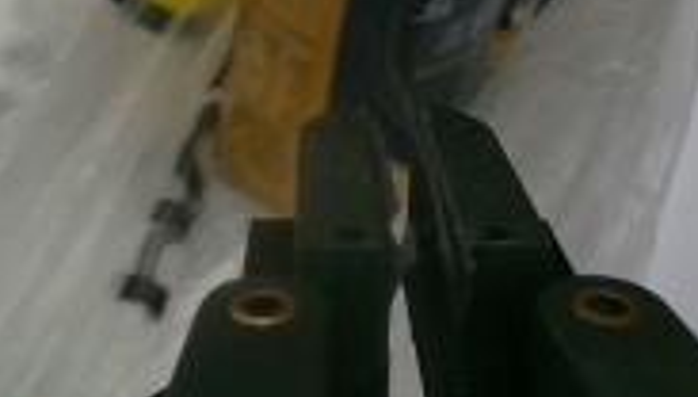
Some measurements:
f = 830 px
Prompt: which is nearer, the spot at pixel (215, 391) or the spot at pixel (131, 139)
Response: the spot at pixel (215, 391)

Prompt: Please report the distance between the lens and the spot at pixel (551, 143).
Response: around 22.6 cm

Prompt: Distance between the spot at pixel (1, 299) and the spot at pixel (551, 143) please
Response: around 14.4 cm

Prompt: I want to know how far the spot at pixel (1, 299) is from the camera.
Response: around 18.7 cm

